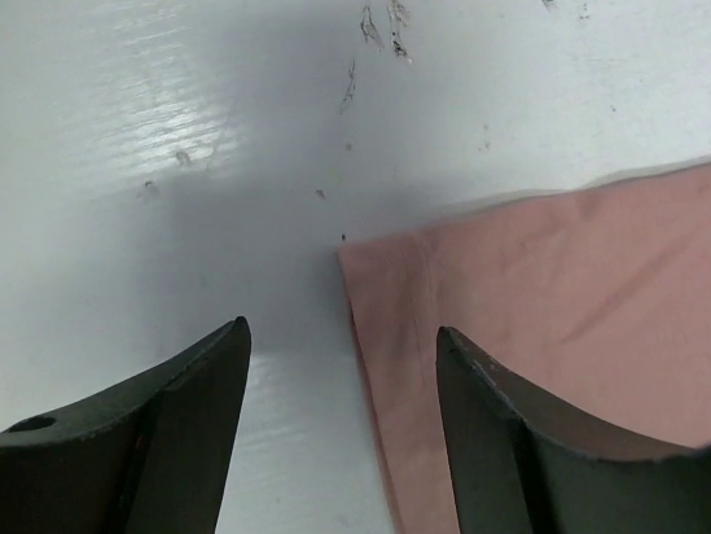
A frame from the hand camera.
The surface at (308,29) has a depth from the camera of 5.7 in.
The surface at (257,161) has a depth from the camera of 6.0 in.
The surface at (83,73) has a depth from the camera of 5.4 in.
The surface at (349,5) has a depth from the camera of 5.7 in.
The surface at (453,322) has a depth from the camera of 7.0 in.
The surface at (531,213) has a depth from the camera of 6.7 in.
